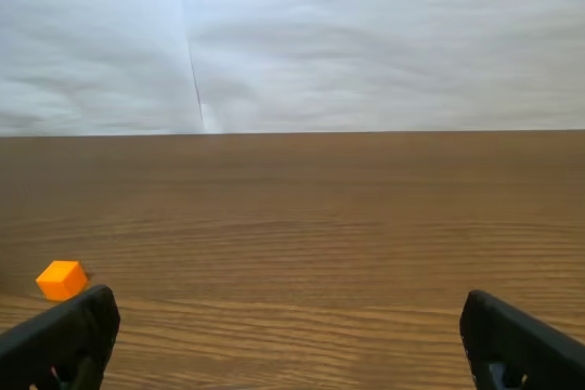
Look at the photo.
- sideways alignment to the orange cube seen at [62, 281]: left 20.8 cm
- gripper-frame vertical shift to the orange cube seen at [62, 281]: down 14.4 cm
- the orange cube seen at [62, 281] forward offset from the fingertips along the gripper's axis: 16.9 cm
